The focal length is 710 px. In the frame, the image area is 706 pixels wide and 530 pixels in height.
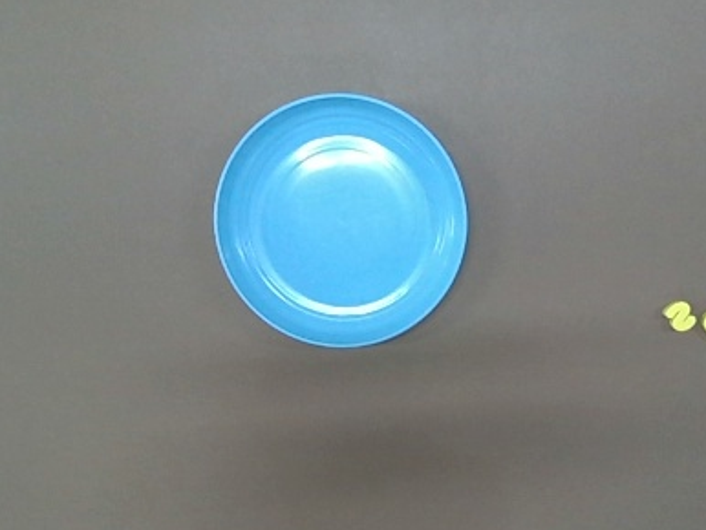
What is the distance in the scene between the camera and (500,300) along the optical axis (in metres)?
0.574

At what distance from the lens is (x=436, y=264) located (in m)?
0.561

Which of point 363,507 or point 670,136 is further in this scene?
point 363,507

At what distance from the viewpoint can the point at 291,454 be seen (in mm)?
606

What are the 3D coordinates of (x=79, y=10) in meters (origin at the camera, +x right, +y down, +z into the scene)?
(-0.214, -0.200, 0.578)

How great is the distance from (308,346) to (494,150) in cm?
22.0

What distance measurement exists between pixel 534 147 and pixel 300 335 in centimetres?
23.9

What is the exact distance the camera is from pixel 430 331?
22.93 inches

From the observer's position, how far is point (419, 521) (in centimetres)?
60.3

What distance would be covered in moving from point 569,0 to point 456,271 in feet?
0.741

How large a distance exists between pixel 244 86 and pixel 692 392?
44.3 centimetres

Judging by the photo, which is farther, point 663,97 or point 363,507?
point 363,507

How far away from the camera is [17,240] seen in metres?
0.606

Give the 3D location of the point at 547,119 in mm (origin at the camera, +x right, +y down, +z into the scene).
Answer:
(154, -114, 554)

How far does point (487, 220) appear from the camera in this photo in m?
0.567

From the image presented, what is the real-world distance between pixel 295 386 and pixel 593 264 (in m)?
0.266

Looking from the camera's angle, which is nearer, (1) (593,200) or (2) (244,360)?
(1) (593,200)

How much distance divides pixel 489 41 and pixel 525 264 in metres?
0.178

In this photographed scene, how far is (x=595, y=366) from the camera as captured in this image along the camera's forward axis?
22.55 inches

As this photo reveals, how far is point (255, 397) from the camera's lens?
0.603 m

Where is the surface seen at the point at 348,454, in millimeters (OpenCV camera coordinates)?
(-3, 162, 601)
